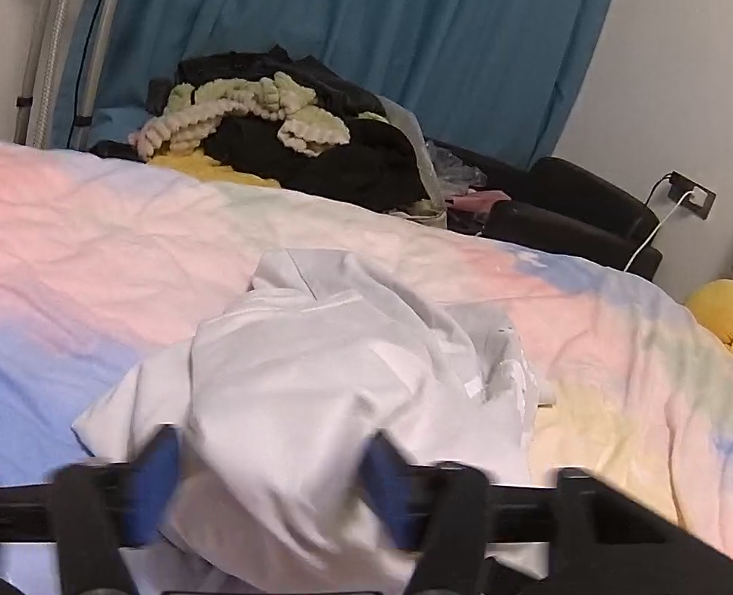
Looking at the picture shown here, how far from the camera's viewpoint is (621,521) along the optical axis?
0.280 feet

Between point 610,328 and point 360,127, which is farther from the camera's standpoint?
point 360,127

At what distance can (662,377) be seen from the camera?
0.681m

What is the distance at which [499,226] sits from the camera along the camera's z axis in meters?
1.312

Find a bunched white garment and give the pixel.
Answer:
(316, 388)

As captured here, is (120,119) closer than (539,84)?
Yes

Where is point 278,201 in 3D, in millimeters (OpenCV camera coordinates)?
(-106, -119, 687)

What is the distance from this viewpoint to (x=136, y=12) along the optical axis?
51.17 inches

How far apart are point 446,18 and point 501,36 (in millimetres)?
264

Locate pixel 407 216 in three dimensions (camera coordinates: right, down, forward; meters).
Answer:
(0.101, -0.196, 1.376)

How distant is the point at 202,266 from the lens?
0.483 metres

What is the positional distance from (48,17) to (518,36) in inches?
59.41

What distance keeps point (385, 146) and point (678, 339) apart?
0.859 metres

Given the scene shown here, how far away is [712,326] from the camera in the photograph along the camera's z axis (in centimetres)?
105.9

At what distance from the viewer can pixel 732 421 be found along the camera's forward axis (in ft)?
2.134

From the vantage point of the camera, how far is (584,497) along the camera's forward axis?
3.60 inches

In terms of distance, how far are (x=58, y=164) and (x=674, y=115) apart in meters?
1.809

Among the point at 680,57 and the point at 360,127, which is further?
the point at 680,57
